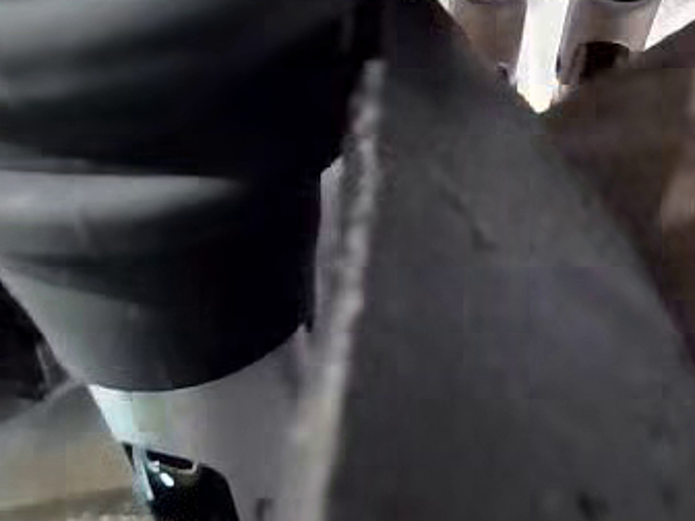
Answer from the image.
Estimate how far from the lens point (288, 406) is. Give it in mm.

73

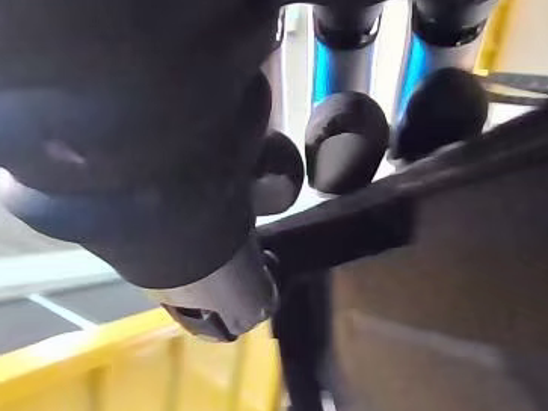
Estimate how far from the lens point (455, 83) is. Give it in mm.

117

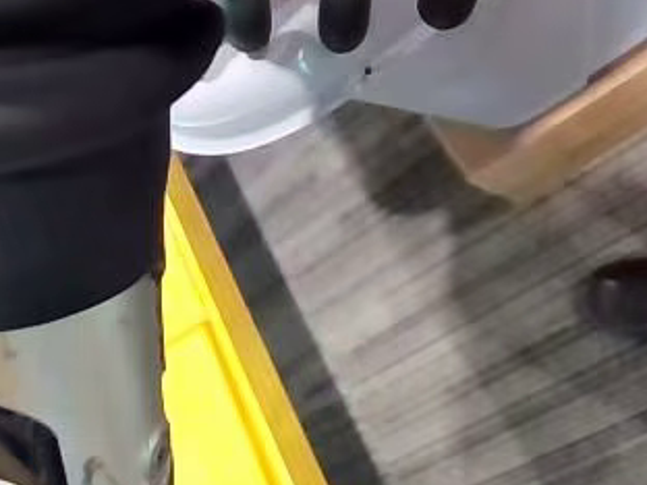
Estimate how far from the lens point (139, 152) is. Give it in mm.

62

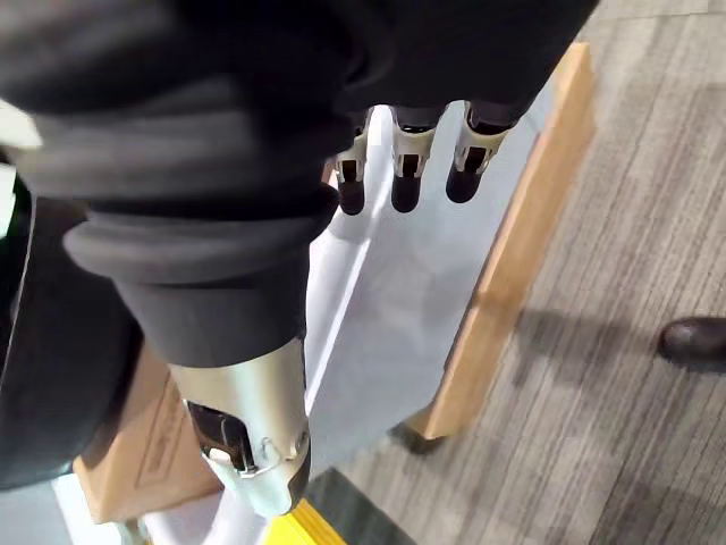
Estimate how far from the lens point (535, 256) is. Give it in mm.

552

